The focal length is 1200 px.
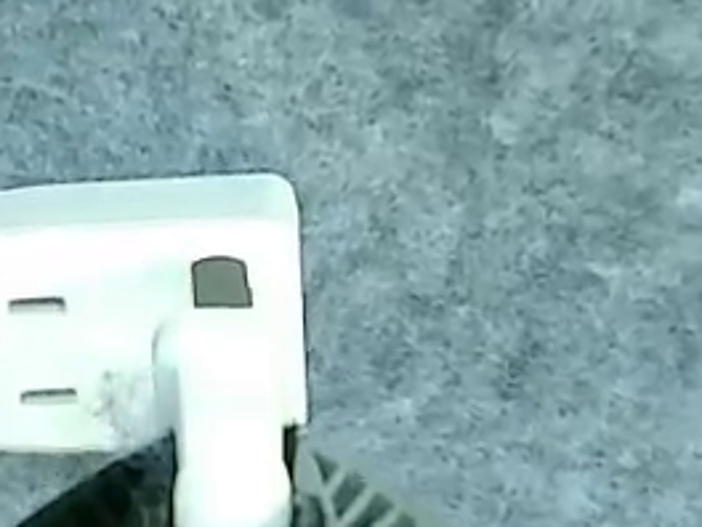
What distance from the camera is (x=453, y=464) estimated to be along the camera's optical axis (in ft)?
0.580

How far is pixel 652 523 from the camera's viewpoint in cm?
18.1

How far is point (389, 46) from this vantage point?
15.1 centimetres

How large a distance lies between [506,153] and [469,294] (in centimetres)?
2.0

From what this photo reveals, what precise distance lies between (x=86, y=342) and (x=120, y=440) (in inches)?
0.55

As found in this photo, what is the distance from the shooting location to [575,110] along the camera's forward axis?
0.155 m

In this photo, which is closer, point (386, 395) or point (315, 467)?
point (315, 467)

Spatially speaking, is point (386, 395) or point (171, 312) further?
point (386, 395)

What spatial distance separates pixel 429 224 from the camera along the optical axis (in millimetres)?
161

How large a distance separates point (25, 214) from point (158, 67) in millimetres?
25

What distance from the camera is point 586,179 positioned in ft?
0.520

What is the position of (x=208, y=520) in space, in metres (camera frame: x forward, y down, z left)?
(0.120, 0.026, 0.014)

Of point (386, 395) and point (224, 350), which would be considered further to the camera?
point (386, 395)

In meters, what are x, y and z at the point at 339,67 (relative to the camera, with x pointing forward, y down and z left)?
(0.152, -0.024, 0.002)

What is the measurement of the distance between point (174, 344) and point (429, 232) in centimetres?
4.3

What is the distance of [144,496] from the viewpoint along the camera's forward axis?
0.397 ft

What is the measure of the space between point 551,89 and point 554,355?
3.8cm

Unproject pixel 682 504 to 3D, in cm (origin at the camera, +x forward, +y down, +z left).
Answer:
(18.0, 3.6, -4.9)

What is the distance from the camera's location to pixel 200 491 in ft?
0.397

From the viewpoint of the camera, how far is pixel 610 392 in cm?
17.2

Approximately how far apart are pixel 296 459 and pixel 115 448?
0.029 metres
